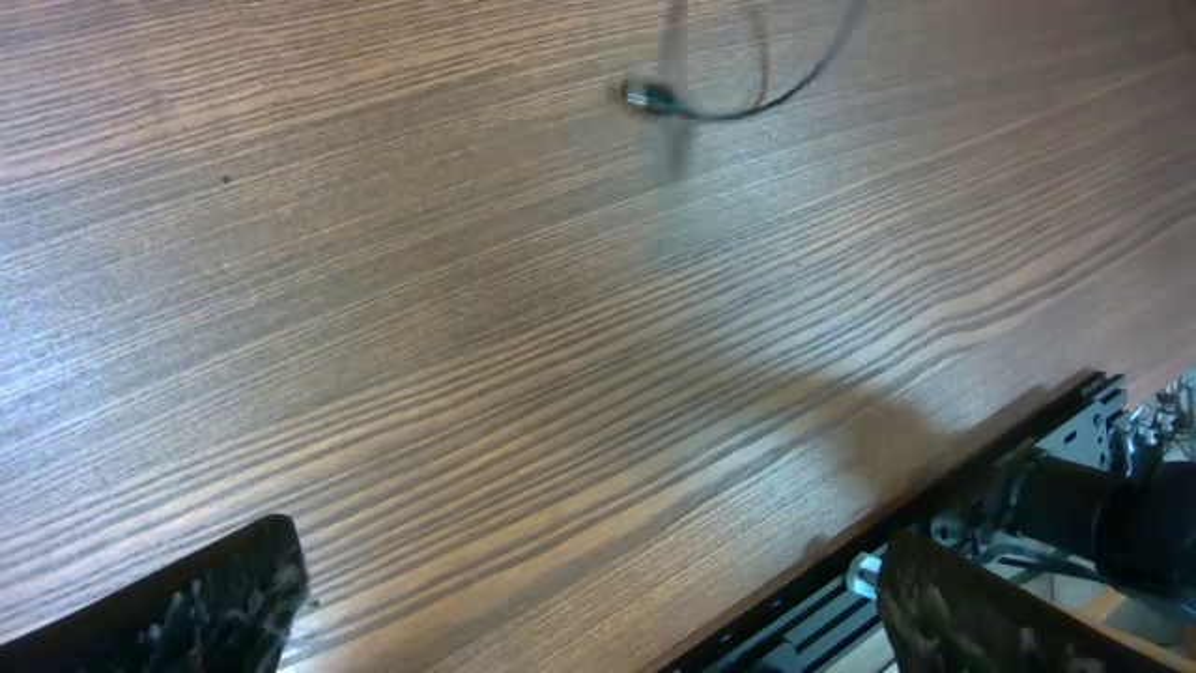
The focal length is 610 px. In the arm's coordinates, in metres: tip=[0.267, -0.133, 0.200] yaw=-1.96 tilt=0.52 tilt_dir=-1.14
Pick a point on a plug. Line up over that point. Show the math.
Plug: at (647, 96)
Going straight down, the gripper lands at: (434, 370)
Offset right in the image ~ 0.113 m
Offset up in the image ~ 0.144 m
Image right, in the arm's axes = (cos(yaw), sin(yaw)) = (cos(-1.96), sin(-1.96)) = (-0.379, -0.925)
Image up, in the arm's axes = (-sin(yaw), cos(yaw)) = (0.925, -0.379)
Move = offset right * image right + offset up * image up = 0.113 * (-0.379, -0.925) + 0.144 * (0.925, -0.379) = (0.090, -0.159) m
Target = tip + move = (0.267, -0.133) + (0.090, -0.159) = (0.357, -0.292) m
Distance to move = sqrt(0.090**2 + (-0.159)**2) = 0.183 m
Lined up to begin with (within 0.02 m)? 0.183 >= 0.02, so no
